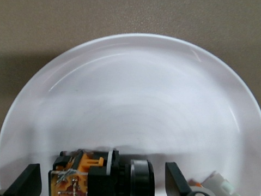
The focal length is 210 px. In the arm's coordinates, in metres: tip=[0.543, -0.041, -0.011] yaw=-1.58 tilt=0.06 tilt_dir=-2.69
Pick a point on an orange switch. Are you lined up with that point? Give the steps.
Orange switch: pixel (99, 188)
Where the gripper would land: (102, 166)
Gap right in the image ≈ -0.001 m
Gap up in the image ≈ 0.005 m, after correcting for the viewing angle (in raw pixels, the point is below the landing spot)
Image right, in the arm's axes = (cos(yaw), sin(yaw)) = (cos(-1.58), sin(-1.58)) = (-0.009, -1.000)
Image up, in the arm's axes = (-sin(yaw), cos(yaw)) = (1.000, -0.009)
Move = gap right * image right + gap up * image up = -0.001 * (-0.009, -1.000) + 0.005 * (1.000, -0.009) = (0.005, 0.001) m
Goal = tip + move = (0.543, -0.041) + (0.005, 0.001) = (0.548, -0.040) m
Distance to move = sqrt(0.005^2 + 0.001^2) = 0.005 m
Lined up (within 0.02 m)? 0.005 < 0.02, so yes
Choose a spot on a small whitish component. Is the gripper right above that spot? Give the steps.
Small whitish component: pixel (214, 183)
Where the gripper would land: (102, 166)
Gap right in the image ≈ 0.084 m
Gap up in the image ≈ -0.009 m
Image right, in the arm's axes = (cos(yaw), sin(yaw)) = (cos(-1.58), sin(-1.58)) = (-0.009, -1.000)
Image up, in the arm's axes = (-sin(yaw), cos(yaw)) = (1.000, -0.009)
Move = gap right * image right + gap up * image up = 0.084 * (-0.009, -1.000) + (-0.009) * (1.000, -0.009) = (-0.010, -0.084) m
Goal = tip + move = (0.543, -0.041) + (-0.010, -0.084) = (0.533, -0.125) m
Distance to move = sqrt((-0.010)^2 + (-0.084)^2) = 0.085 m
Lined up (within 0.02 m)? 0.085 >= 0.02, so no
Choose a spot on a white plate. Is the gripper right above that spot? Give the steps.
White plate: pixel (148, 105)
Where the gripper would land: (102, 166)
Gap right in the image ≈ 0.034 m
Gap up in the image ≈ 0.050 m
Image right, in the arm's axes = (cos(yaw), sin(yaw)) = (cos(-1.58), sin(-1.58)) = (-0.009, -1.000)
Image up, in the arm's axes = (-sin(yaw), cos(yaw)) = (1.000, -0.009)
Move = gap right * image right + gap up * image up = 0.034 * (-0.009, -1.000) + 0.050 * (1.000, -0.009) = (0.050, -0.034) m
Goal = tip + move = (0.543, -0.041) + (0.050, -0.034) = (0.593, -0.075) m
Distance to move = sqrt(0.050^2 + (-0.034)^2) = 0.060 m
Lined up (within 0.02 m)? 0.060 >= 0.02, so no
